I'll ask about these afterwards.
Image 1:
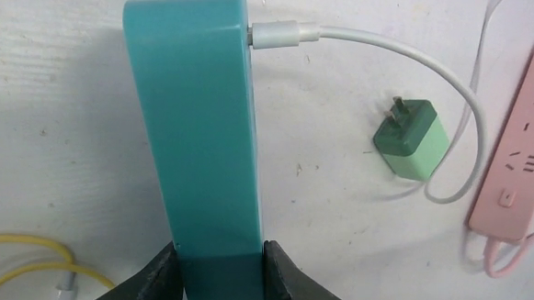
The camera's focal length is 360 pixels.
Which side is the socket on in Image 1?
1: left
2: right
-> 2
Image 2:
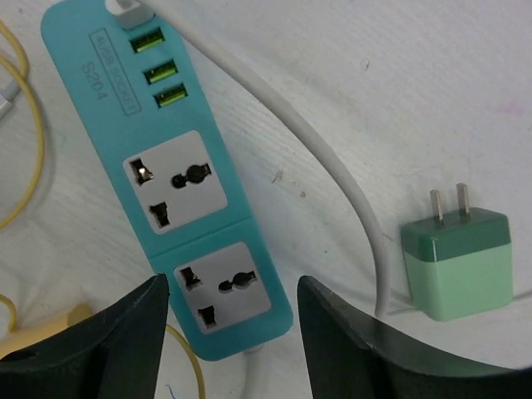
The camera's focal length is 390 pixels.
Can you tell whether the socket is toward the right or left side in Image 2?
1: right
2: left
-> 2
